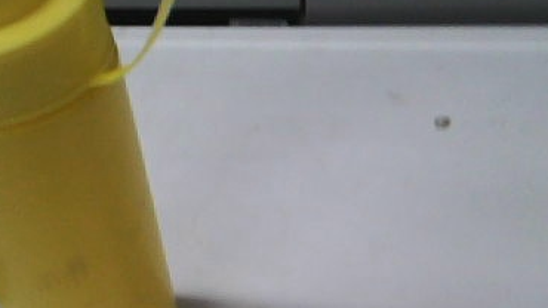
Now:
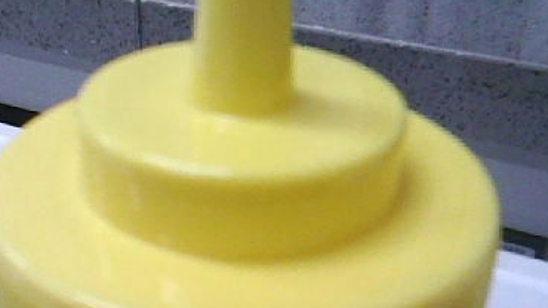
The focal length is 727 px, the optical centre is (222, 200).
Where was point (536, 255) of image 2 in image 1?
[290, 23]
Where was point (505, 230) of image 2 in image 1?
[263, 8]
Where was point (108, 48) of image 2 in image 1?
out of view
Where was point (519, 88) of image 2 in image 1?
out of view
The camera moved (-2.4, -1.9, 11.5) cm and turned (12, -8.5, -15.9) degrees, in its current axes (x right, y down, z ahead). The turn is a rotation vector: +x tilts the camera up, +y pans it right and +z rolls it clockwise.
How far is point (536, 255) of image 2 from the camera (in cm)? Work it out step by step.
In image 1: (290, 23)
Lens distortion: small
Corrected for the turn = (290, 23) rotated by (-12, 8.5, 15.9) degrees = (423, 214)
Shift in x = 423 − 536 = -113 px
Pixels from centre = 423 − 222 = 201 px
Depth = (focal length × move right − pixels from centre × move ahead) ÷ shift = (727 × (-2.4) − 201 × 11.5) ÷ (-113) = (-1744.8 − 2311.5) ÷ (-113) = -4056.3 ÷ (-113) = 35.9 cm
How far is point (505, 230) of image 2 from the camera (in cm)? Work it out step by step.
In image 1: (263, 8)
Lens distortion: small
Corrected for the turn = (263, 8) rotated by (-12, 8.5, 15.9) degrees = (399, 193)
Shift in x = 399 − 505 = -106 px
Pixels from centre = 399 − 222 = 177 px
Depth = (focal length × move right − pixels from centre × move ahead) ÷ shift = (727 × (-2.4) − 177 × 11.5) ÷ (-106) = (-1744.8 − 2035.5) ÷ (-106) = -3780.3 ÷ (-106) = 35.7 cm
